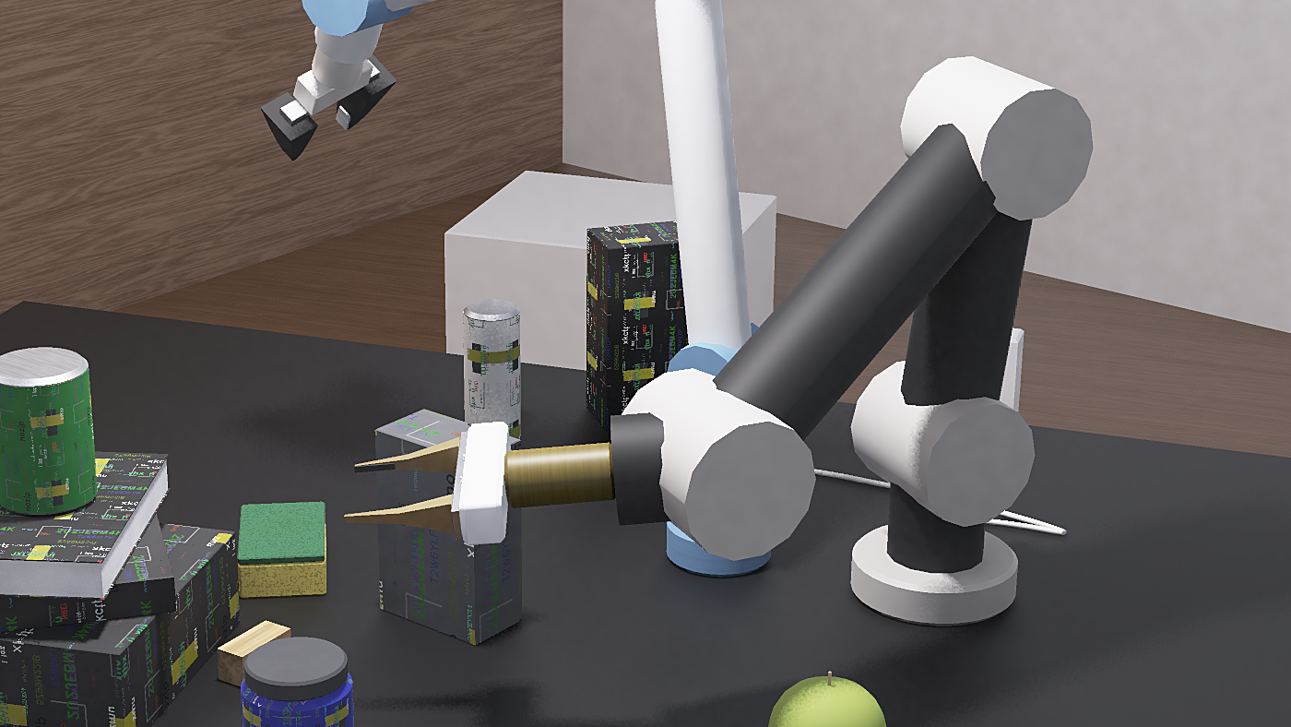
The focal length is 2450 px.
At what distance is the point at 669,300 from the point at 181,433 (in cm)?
48.3

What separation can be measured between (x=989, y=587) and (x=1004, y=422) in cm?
13.8

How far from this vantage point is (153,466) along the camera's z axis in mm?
1904

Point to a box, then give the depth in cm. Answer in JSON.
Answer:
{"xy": [436, 561], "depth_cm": 193.2}

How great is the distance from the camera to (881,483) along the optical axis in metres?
2.233

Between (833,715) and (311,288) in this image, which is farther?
(311,288)

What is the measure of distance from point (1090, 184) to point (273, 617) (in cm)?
333.4

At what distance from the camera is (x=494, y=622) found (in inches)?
76.58

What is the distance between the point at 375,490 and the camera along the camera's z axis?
2.215 m

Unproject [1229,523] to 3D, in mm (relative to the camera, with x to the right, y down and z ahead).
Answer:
(518, 142, 2169)

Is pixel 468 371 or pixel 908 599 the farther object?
pixel 468 371

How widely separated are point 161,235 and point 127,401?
101.75 inches

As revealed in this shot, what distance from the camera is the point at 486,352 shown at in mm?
2270

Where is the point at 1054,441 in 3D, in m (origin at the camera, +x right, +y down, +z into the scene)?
(0.392, 0.075, 2.343)

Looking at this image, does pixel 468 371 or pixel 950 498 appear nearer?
pixel 950 498

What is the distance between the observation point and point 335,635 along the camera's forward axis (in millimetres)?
1947

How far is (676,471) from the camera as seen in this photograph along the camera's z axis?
1693 millimetres

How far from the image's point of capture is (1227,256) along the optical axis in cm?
487.7
